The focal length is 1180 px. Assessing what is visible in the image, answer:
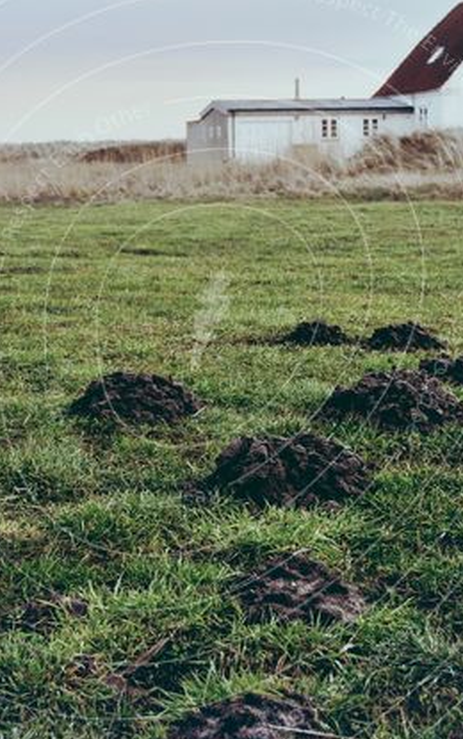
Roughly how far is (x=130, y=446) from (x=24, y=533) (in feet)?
5.02

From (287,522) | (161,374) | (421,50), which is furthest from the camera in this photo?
(421,50)

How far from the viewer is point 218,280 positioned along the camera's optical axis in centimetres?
1451

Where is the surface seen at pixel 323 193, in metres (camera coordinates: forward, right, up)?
(22.92, 1.77, 3.41)

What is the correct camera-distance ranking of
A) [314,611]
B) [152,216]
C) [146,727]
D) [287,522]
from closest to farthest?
[146,727]
[314,611]
[287,522]
[152,216]

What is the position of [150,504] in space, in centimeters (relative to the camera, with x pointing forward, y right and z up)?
(674, -46, -77)

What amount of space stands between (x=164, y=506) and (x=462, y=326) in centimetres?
568

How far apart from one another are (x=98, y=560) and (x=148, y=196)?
17.2 metres

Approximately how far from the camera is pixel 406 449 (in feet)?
24.9

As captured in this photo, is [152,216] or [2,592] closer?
[2,592]

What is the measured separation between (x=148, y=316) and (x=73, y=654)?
7.56 metres

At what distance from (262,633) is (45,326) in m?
7.12

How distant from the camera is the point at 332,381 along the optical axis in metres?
9.45

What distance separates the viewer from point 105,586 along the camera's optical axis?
5.77 meters

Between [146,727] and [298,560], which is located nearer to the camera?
[146,727]

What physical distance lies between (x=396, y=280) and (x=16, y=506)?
27.5ft

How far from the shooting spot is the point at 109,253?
16.9 meters

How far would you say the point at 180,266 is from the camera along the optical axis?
51.6ft

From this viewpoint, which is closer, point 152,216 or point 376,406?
point 376,406

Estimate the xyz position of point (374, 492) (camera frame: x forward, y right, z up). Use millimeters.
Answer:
(6932, 837, -718)

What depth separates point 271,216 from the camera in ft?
66.7

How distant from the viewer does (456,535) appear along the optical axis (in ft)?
20.7

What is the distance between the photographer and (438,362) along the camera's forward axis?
9619 mm
